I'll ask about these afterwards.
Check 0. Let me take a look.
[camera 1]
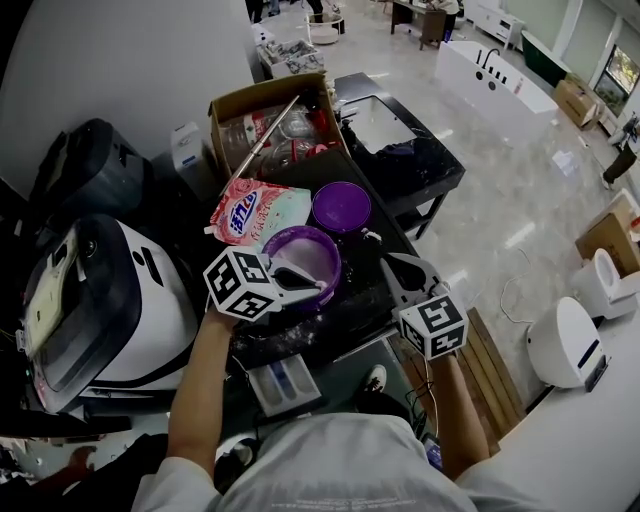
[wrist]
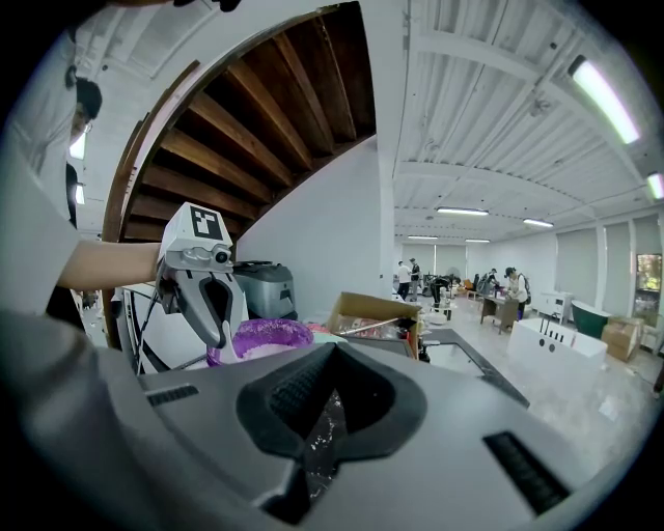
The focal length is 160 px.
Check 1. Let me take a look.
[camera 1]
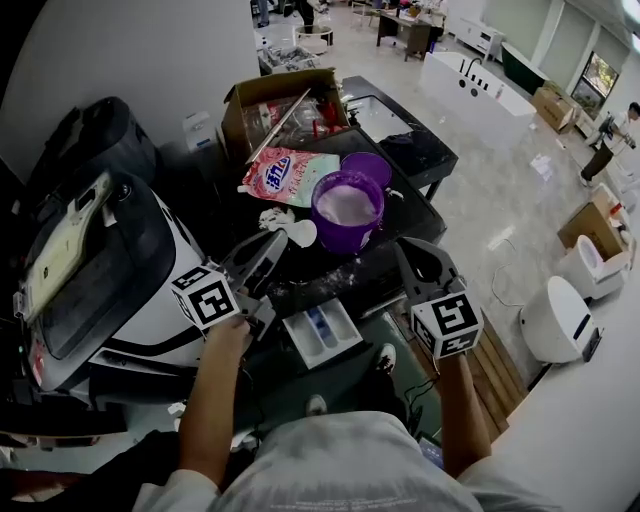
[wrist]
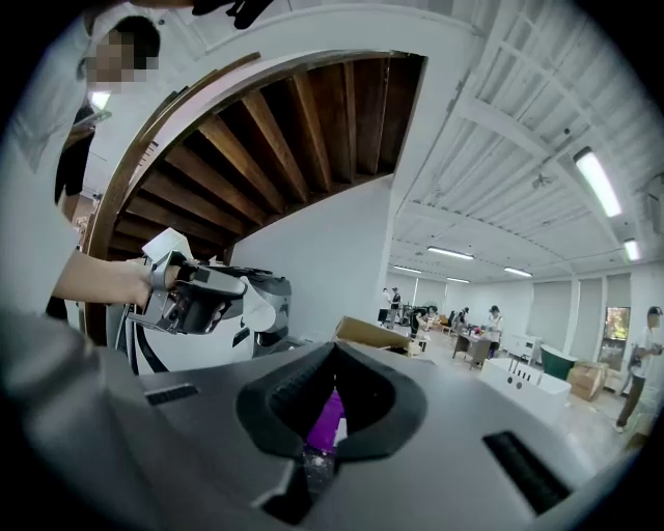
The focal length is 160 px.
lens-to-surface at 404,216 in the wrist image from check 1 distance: 2.7 meters.
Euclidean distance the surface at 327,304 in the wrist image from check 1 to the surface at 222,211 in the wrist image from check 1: 1.4 meters.
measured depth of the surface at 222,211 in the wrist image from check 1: 1.3 meters.
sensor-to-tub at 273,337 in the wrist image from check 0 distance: 0.3 meters.
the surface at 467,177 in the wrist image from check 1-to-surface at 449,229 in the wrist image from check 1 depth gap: 1.3 meters.
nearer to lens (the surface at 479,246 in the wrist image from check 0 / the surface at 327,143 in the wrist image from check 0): The surface at 327,143 in the wrist image from check 0.
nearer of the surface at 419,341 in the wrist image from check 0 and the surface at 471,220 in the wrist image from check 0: The surface at 419,341 in the wrist image from check 0.
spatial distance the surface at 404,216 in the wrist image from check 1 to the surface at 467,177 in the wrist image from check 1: 1.4 meters.
